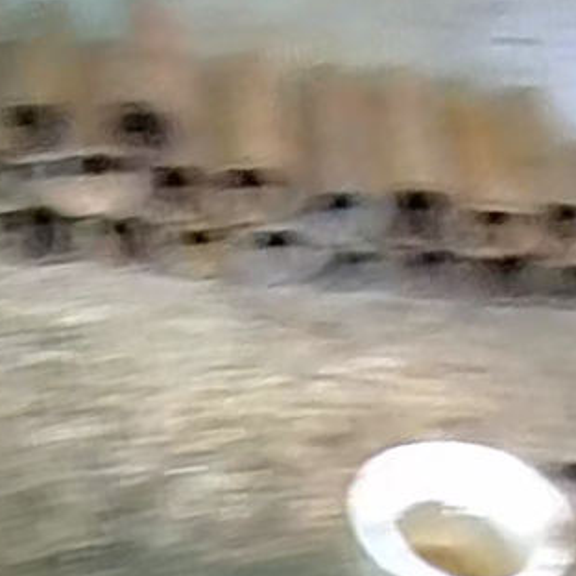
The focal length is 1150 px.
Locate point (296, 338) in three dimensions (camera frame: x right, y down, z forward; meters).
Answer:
(0.006, 0.036, 0.820)

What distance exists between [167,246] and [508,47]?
1.130 ft

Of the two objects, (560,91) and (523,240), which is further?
(560,91)

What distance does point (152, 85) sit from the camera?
818 mm

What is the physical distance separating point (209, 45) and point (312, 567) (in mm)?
463

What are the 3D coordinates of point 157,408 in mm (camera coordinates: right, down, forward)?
(-85, 79, 747)

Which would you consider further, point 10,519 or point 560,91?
point 560,91

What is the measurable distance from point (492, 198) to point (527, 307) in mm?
116

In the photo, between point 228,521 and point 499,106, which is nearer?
point 228,521

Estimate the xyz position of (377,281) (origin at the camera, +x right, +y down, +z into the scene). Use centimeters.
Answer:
(6.8, -0.5, 87.2)

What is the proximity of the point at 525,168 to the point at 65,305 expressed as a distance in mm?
346

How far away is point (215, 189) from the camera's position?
0.828 meters

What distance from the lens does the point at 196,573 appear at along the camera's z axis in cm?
65.3

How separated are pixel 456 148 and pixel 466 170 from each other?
0.095 ft

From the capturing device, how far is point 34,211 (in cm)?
83.2

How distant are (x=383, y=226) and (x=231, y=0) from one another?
234mm

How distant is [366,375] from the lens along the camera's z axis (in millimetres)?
797

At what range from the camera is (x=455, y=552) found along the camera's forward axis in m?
0.623

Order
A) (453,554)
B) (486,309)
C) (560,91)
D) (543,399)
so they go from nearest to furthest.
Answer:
(453,554)
(543,399)
(486,309)
(560,91)

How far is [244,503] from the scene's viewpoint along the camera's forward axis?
69.5 centimetres

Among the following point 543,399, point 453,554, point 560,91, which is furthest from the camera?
point 560,91

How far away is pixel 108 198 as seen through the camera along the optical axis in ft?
2.719

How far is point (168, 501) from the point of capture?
2.262 feet
